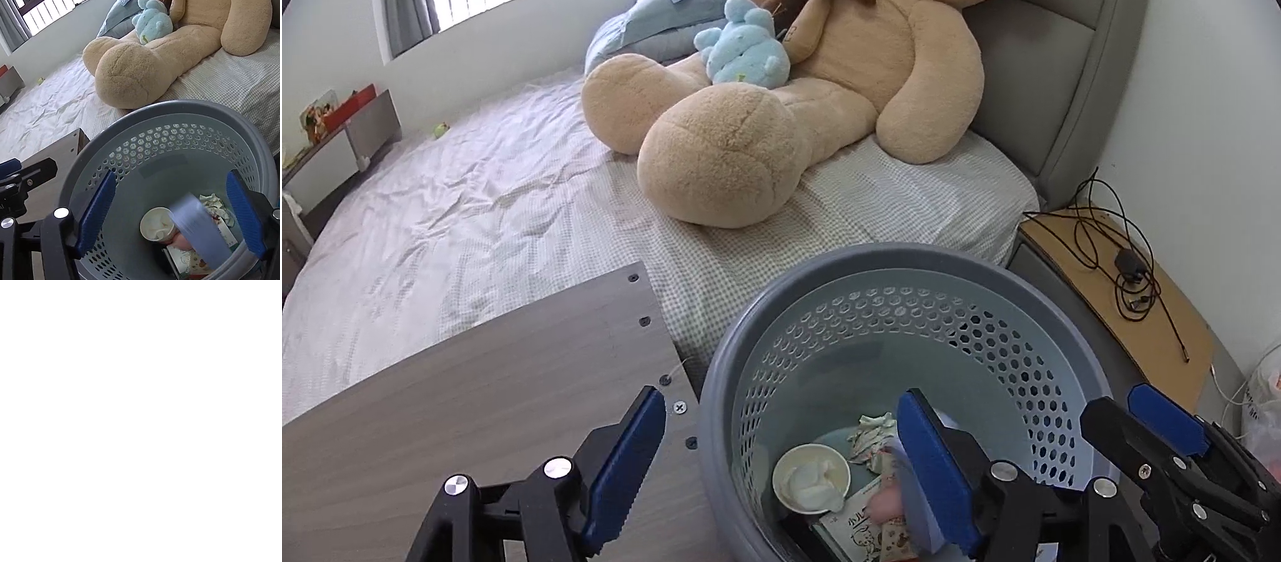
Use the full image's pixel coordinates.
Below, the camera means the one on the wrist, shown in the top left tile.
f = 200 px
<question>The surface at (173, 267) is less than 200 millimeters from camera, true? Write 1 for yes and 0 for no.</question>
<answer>0</answer>
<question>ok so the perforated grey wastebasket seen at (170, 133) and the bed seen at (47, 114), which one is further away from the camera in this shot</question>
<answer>the bed</answer>
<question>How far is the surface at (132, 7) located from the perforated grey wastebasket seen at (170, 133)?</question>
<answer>about 89.8 centimeters</answer>
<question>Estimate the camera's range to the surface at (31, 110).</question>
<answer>about 104.5 centimeters</answer>
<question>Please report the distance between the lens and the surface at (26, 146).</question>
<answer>about 73.8 centimeters</answer>
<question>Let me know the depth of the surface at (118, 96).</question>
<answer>about 45.1 centimeters</answer>
